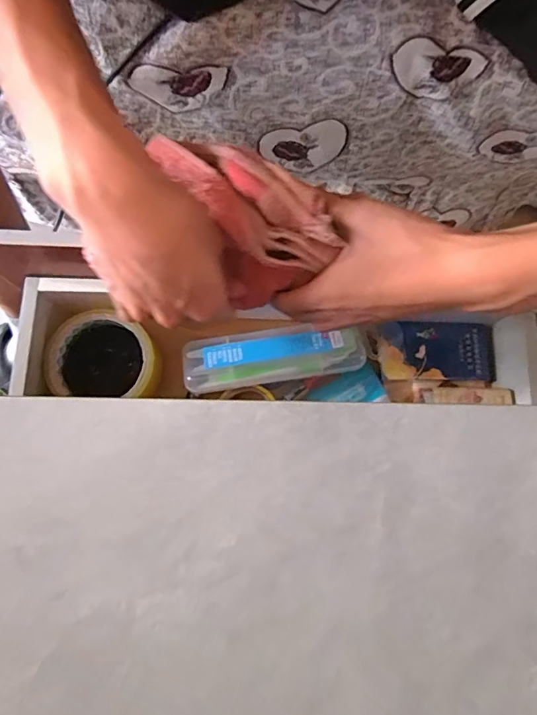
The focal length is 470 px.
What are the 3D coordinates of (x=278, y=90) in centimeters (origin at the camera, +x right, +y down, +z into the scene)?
(0.9, -23.5, 41.0)

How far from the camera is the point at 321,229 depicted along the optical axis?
0.897 ft

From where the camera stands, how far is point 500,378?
1.415ft

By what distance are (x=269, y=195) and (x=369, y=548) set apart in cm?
21.2

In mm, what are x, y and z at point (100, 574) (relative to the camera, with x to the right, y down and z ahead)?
(-64, 82, 176)

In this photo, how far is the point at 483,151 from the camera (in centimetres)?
48.3

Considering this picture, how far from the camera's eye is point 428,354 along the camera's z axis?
17.43 inches

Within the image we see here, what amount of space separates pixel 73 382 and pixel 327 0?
38.6cm

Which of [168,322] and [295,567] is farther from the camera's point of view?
[168,322]

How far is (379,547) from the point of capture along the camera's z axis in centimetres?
18.1

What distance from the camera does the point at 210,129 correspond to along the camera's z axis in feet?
1.46

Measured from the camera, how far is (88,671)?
0.558ft

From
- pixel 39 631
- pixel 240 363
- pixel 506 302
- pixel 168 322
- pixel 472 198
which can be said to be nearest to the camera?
pixel 39 631

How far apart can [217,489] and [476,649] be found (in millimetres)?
115

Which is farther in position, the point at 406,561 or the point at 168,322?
the point at 168,322

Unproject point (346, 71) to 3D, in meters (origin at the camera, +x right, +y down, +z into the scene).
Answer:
(0.067, -0.247, 0.402)

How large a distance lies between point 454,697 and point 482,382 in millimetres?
321

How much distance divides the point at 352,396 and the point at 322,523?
26.6 cm

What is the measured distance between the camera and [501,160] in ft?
1.65

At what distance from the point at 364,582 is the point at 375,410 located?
0.218 feet

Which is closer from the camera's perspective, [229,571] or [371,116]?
[229,571]

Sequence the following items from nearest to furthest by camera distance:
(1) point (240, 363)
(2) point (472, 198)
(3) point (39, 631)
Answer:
1. (3) point (39, 631)
2. (1) point (240, 363)
3. (2) point (472, 198)

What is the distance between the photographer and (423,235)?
26.2cm
